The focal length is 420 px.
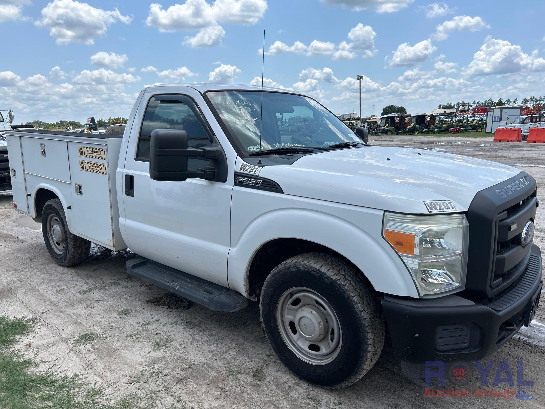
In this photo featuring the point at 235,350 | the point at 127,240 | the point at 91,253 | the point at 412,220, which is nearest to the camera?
the point at 412,220

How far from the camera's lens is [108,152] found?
4.17m

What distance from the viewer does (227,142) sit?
10.5 feet

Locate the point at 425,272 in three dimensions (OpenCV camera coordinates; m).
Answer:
(0.83, 0.37, 2.30)

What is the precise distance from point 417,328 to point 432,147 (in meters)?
22.4

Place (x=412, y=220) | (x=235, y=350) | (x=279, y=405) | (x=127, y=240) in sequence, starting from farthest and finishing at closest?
(x=127, y=240)
(x=235, y=350)
(x=279, y=405)
(x=412, y=220)

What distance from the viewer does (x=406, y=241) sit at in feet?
7.52

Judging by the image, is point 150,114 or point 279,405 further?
point 150,114

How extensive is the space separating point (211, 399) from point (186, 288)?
102 cm

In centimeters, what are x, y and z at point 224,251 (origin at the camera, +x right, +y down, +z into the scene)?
(-38, 37, 328)

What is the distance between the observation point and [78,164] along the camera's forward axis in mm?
4617

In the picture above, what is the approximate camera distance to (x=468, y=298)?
2439mm

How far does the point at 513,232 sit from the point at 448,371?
1.21 metres

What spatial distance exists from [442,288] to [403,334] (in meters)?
0.33

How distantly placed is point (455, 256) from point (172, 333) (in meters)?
2.48

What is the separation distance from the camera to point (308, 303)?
2.81 meters

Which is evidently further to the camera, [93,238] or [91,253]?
[91,253]

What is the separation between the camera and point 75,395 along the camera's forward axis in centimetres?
285

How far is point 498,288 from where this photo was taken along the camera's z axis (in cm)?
248

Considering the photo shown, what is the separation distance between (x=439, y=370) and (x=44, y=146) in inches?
193

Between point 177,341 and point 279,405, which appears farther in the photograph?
point 177,341

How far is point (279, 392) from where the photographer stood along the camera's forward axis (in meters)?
2.87

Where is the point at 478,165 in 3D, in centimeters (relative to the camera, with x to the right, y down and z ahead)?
(154, -29, 315)
